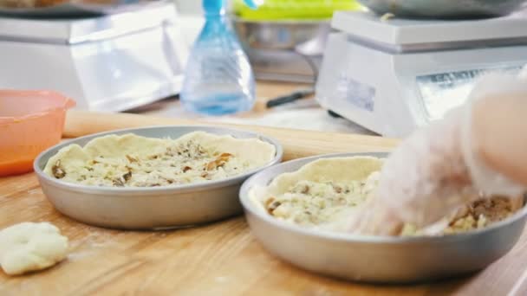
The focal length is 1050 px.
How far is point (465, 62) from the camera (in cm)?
127.0
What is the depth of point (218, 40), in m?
1.47
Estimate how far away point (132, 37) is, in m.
1.50
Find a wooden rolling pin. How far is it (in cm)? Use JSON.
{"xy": [286, 136], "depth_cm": 117.2}
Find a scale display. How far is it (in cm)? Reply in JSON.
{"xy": [452, 88], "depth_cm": 124.9}
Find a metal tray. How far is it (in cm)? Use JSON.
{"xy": [148, 198], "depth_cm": 97.5}
